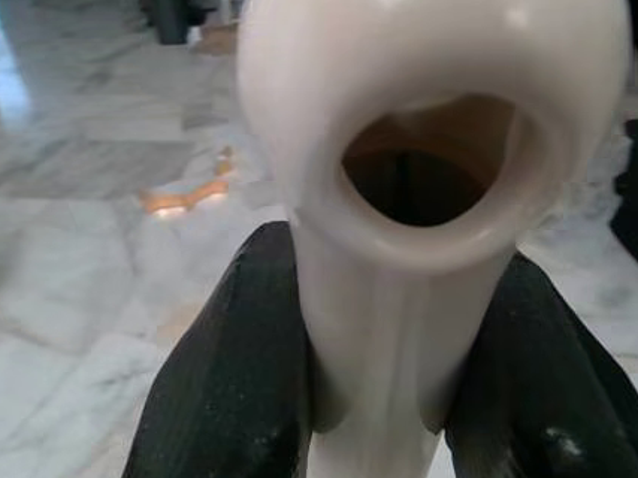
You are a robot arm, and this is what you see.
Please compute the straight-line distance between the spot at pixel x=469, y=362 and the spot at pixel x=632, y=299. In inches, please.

46.2

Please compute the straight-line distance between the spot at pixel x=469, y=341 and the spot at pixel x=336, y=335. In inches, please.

0.6

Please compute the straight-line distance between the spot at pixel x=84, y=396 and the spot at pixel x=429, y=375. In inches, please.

42.0

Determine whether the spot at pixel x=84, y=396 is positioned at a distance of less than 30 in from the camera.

no

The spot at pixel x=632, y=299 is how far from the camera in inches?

43.3

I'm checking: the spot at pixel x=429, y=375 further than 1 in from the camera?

yes

